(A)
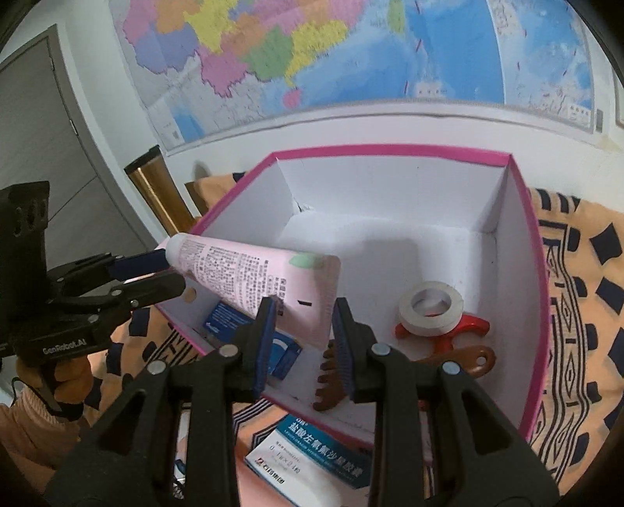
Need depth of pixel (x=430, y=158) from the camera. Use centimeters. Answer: approx. 20.2 cm
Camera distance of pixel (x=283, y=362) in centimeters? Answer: approx. 19.2 cm
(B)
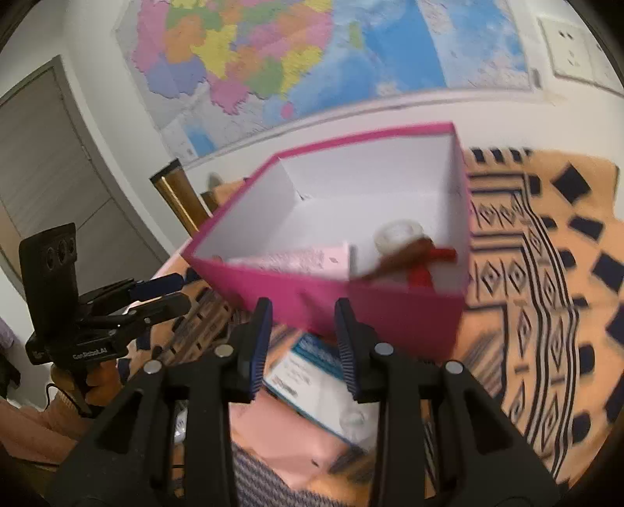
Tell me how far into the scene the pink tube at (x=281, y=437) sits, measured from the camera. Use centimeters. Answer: approx. 14.6 cm
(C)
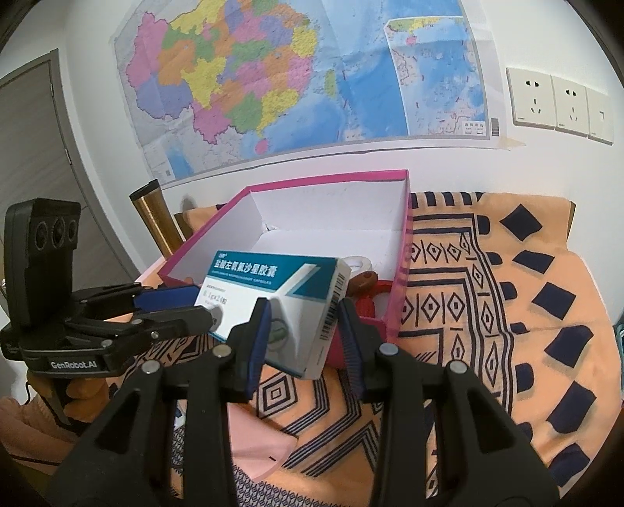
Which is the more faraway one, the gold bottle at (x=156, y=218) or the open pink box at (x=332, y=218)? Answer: the gold bottle
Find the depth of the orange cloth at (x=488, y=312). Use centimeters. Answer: approx. 20.6 cm
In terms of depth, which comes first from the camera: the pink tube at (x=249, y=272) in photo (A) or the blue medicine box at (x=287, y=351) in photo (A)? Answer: the pink tube
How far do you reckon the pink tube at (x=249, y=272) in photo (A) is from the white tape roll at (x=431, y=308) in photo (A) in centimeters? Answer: approx. 16.3 cm
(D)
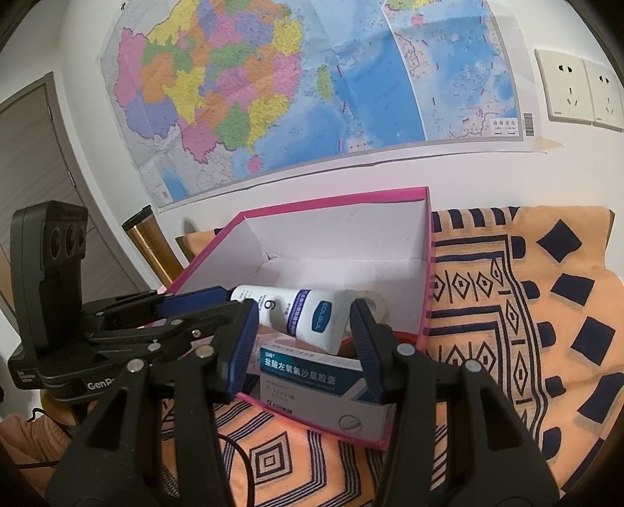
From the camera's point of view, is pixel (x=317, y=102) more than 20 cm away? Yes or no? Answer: yes
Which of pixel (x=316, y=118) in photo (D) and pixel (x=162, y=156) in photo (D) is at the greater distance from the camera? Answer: pixel (x=162, y=156) in photo (D)
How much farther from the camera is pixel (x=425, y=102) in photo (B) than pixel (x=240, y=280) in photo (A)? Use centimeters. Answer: 12.3 cm
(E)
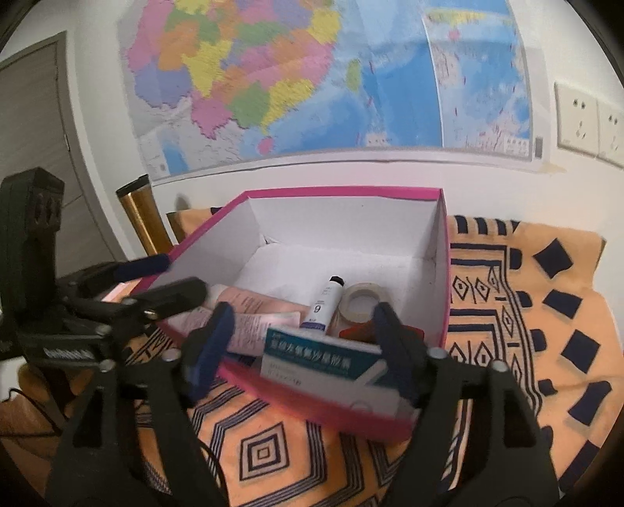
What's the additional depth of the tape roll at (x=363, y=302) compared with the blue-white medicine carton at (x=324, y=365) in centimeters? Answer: approx. 11.1 cm
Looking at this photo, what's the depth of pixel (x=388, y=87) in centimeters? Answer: approx. 23.8 cm
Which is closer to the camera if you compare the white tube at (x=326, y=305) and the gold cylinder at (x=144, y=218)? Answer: the white tube
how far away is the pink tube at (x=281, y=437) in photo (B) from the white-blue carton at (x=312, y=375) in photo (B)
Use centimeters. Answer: approx. 6.2 cm
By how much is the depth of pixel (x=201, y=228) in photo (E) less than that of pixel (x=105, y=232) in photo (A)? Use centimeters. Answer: 70.2 cm
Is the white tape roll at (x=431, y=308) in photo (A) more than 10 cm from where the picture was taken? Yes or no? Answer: yes
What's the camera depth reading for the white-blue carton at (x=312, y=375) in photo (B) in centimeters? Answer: approx. 18.3 cm
